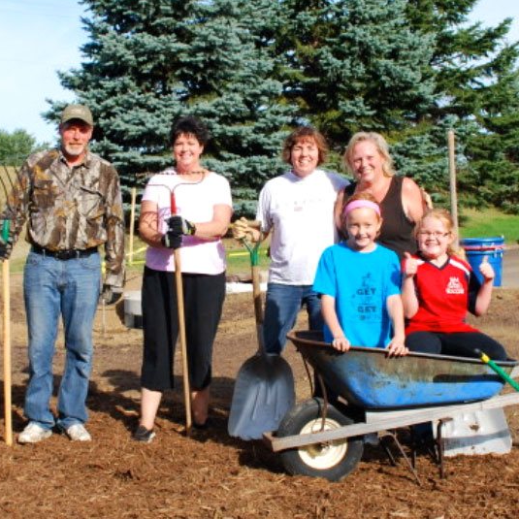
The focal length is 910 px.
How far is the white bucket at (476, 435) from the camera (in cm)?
461.7
